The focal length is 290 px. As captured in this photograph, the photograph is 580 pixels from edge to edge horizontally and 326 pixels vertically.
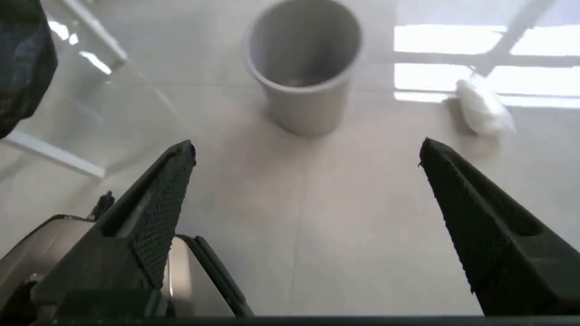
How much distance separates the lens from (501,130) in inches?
26.32

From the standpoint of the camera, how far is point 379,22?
0.766m

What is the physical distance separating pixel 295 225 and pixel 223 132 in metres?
0.280

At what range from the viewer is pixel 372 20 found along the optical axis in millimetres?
767

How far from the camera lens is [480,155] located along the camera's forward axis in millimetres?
661

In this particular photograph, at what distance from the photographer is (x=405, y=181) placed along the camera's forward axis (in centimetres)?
66.1

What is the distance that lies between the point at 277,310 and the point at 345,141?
1.315 ft

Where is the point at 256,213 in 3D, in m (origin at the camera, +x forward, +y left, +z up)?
(0.663, 0.071, -0.113)

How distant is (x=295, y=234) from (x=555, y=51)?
2.561ft

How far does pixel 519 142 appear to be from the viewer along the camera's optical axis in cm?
66.0

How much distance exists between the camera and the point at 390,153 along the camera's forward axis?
67.7 centimetres

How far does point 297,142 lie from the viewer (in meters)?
0.691

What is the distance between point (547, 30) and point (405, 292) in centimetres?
74.2

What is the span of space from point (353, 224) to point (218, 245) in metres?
0.305

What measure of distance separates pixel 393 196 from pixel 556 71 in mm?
512

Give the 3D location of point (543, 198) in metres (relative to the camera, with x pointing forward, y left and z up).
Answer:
(0.629, -0.554, -0.078)

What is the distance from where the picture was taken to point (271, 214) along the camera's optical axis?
0.660 metres

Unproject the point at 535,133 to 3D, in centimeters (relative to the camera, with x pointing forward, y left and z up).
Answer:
(66.2, -56.4, 6.8)
